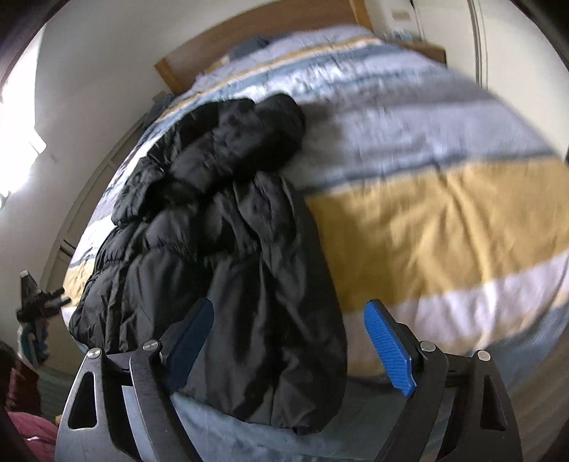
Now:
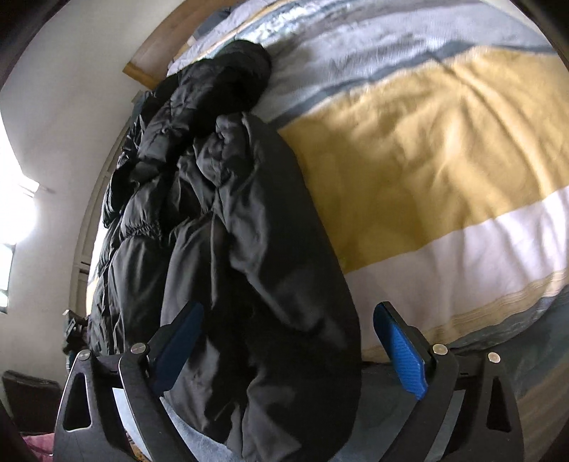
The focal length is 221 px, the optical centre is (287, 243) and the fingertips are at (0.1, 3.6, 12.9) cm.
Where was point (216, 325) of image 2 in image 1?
[263, 336]
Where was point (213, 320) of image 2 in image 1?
[261, 332]
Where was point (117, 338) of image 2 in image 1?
[127, 333]
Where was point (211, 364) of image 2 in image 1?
[257, 358]
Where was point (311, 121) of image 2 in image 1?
[332, 202]
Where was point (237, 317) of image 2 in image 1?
[274, 333]
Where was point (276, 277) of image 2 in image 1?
[307, 311]
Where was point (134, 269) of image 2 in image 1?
[170, 280]
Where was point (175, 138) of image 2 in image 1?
[217, 176]
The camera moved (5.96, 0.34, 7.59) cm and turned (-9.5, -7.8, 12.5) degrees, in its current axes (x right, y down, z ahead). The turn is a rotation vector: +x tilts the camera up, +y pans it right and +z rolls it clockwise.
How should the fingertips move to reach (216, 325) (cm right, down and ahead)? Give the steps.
Same point in image 1: (263, 336)
Lens distortion: too large to triangulate
Depth ≈ 12.1 cm
Right of the camera ≈ -4.3 cm
Down from the camera ≈ 4.9 cm
From the fingertips = (right, down, depth) - fingertips = (-4.3, 4.9, 12.1) - (0.1, 3.6, 12.9) = (-4.4, 1.3, -0.8) cm
Would closing now pinch that exact spot? maybe
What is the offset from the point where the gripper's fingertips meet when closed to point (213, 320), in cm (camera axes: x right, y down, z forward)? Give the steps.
Same point in image 1: (261, 332)
Lens distortion: small
Corrected for the turn = (261, 332) rotated by (9.5, 7.8, -12.5) degrees = (307, 292)
Shift in x = 307 - 213 = 94 px
Pixels from centre = 307 - 287 = 20 px
Depth = (focal length * move right - pixels from centre * move ahead) / shift = (221 * 5.96 - 20 * 7.59) / 94 = (1317.16 - 151.8) / 94 = 1165.36 / 94 = 12.4 cm
Right of the camera ≈ -4.5 cm
Down from the camera ≈ 4.7 cm
From the fingertips = (right, down, depth) - fingertips = (-4.5, 4.7, 12.4) - (0.1, 3.6, 12.9) = (-4.6, 1.1, -0.5) cm
Would closing now pinch that exact spot? maybe
